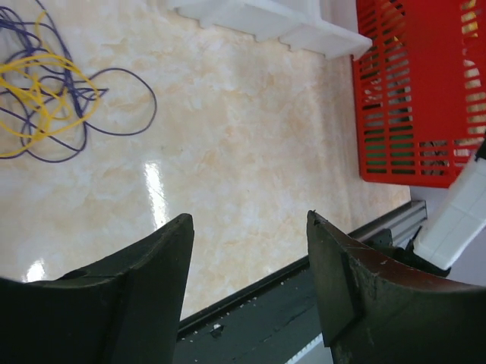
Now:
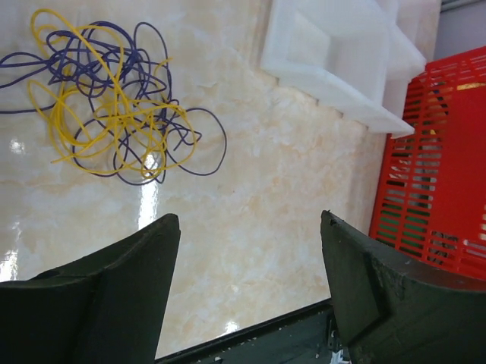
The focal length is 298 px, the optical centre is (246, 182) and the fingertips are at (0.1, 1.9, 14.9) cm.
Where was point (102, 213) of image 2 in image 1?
[28, 200]
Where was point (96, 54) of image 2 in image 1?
out of view
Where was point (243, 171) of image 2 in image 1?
[186, 127]
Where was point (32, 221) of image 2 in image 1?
out of view
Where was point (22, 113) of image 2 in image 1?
out of view
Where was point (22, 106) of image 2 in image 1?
out of view
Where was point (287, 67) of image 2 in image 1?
[202, 1]
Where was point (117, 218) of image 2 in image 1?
[48, 202]
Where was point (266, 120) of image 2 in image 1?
[198, 67]
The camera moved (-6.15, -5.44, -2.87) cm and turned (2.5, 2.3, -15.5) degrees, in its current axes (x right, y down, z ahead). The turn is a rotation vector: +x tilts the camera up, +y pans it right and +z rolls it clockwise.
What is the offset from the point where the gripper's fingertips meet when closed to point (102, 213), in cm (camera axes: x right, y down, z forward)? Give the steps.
Same point in image 1: (28, 200)
Lens distortion: small
Without the rotation = (28, 200) rotated by (-2.5, -2.3, 15.5) degrees = (11, 151)
Parallax in x = 11 - 102 = -91 px
Pixels from centre = 11 - 246 = -235 px
Depth = (focal length · move right - pixels from centre · move ahead) / parallax = (298 · (-6.15) - (-235) · (-2.87)) / (-91) = (-1832.7 - 674.45) / (-91) = -2507.15 / (-91) = 27.6 cm
Right of the camera ≈ -13.5 cm
Down from the camera ≈ 2.9 cm
From the fingertips = (right, down, depth) - fingertips = (-13.5, 2.9, 27.6) - (0.1, 1.9, 14.9) = (-13.6, 1.0, 12.7) cm
Is that point where the fingertips would close? no
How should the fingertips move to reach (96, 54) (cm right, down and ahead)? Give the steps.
Same point in image 1: out of view, so can't triangulate
Depth ≈ 21.3 cm
Right of the camera ≈ -10.9 cm
Down from the camera ≈ -9.3 cm
From the fingertips = (right, down, depth) - fingertips = (-10.9, -9.3, 21.3) - (0.1, 1.9, 14.9) = (-11.0, -11.2, 6.4) cm
Is that point where the fingertips would close? no
